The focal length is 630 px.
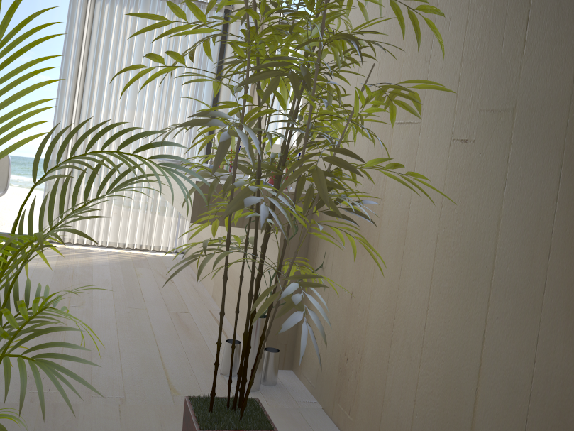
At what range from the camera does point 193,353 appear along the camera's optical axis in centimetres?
286

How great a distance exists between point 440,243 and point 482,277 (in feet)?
0.70

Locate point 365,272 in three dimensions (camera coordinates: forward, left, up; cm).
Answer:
(222, -27, -19)

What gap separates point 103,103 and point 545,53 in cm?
397

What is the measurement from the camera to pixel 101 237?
495 cm

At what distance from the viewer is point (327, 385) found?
2439 mm

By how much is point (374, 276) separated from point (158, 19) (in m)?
1.16

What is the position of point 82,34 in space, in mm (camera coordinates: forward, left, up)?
(4661, 1562, 1379)

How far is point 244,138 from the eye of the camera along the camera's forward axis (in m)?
1.23

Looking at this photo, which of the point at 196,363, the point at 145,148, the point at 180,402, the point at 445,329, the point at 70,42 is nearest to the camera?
the point at 145,148

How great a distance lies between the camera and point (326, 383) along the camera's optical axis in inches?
96.3

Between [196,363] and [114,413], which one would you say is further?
[196,363]

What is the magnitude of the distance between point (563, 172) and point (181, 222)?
4055 mm

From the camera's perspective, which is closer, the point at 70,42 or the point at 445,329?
the point at 445,329

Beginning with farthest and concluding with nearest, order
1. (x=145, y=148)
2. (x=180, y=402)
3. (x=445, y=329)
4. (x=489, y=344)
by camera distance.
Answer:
1. (x=180, y=402)
2. (x=445, y=329)
3. (x=489, y=344)
4. (x=145, y=148)

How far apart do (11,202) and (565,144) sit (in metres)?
14.7

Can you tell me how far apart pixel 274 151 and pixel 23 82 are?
40.9 feet

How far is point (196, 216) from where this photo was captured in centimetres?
261

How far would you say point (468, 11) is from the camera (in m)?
1.73

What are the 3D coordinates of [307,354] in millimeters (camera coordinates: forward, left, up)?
(2665, -84, -571)

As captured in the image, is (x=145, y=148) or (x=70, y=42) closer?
(x=145, y=148)

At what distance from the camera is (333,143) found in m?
1.46

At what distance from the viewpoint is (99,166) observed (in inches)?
58.7
